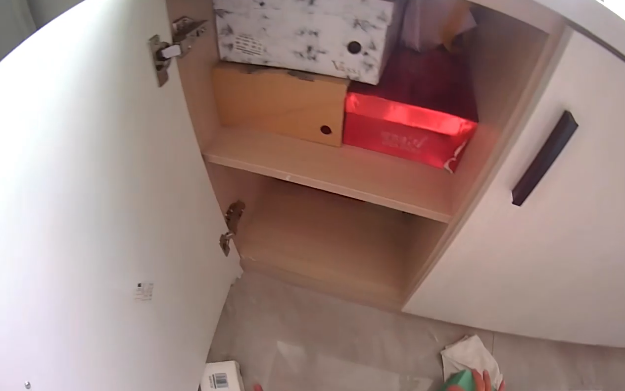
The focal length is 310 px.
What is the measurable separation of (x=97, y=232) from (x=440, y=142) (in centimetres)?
50.1

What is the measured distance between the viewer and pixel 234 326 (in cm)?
67.5

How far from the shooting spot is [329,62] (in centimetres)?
37.6

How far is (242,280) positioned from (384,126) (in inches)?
20.45

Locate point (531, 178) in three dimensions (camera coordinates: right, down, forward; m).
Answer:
(0.214, -0.021, 0.245)

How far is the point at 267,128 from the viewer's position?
1.582 ft

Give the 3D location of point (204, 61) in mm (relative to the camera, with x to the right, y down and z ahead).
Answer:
(-162, -195, 396)

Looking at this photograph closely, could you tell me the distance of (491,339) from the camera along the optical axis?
615 mm

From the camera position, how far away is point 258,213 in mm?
660

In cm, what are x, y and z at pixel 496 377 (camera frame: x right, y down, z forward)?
(42.1, 42.7, 52.4)

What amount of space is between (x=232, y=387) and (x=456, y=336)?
21.26 inches

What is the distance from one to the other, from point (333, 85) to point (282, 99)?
8.2cm

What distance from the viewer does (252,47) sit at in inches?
15.52

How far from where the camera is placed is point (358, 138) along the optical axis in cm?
45.6

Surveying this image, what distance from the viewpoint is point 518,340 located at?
0.583 m

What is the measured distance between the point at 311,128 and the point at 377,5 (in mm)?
208

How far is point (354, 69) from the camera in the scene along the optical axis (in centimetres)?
37.2
